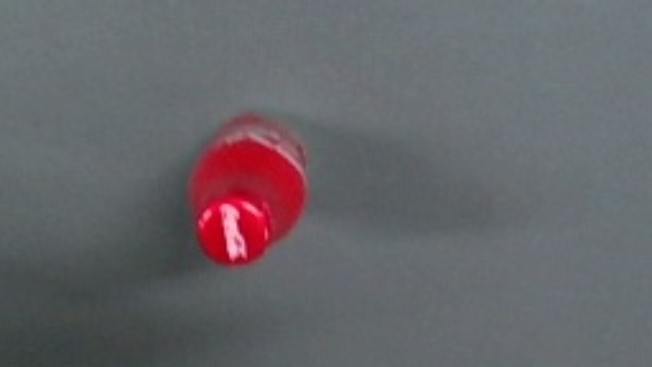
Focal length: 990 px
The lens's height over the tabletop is 552 mm.
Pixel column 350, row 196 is 0 mm above the tabletop.
